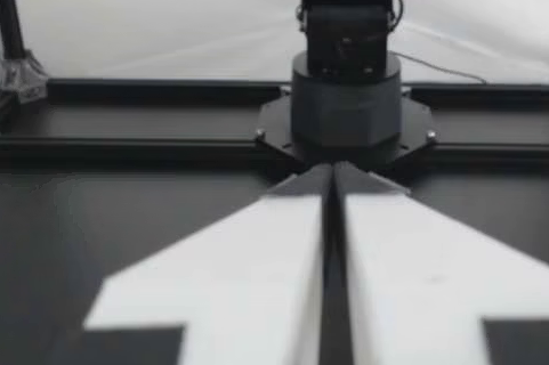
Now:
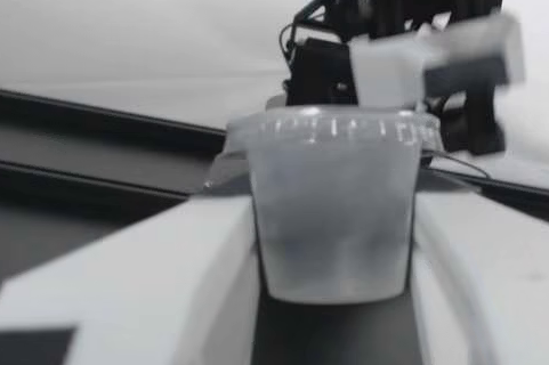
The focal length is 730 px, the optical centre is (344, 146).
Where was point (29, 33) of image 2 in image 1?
[97, 28]
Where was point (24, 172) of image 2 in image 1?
[126, 145]
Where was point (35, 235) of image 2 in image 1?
[146, 190]
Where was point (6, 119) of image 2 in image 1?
[98, 103]
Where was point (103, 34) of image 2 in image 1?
[155, 17]
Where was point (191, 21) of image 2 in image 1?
out of view
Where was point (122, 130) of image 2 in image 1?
[187, 96]
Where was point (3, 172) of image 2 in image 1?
[111, 148]
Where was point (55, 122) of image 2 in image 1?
[135, 98]
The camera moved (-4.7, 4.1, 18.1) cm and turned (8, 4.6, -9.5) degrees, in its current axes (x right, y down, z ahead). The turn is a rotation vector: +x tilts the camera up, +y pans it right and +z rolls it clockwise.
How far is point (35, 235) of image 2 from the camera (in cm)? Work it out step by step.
In image 1: (146, 190)
Lens distortion: small
With the camera's turn undone = (146, 190) rotated by (-8, -4.6, 9.5) degrees = (65, 256)
Shift in x = 65 - 35 = 30 px
Pixels from centre = 65 - 344 = -279 px
Depth = (focal length * move right - pixels from centre * move ahead) / shift = (730 * (-4.7) - (-279) * 18.1) / 30 = (-3431 - (-5049.9)) / 30 = 1618.9 / 30 = 54.0 cm
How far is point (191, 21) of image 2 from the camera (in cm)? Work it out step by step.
In image 1: out of view, so can't triangulate
Depth ~ 87.2 cm
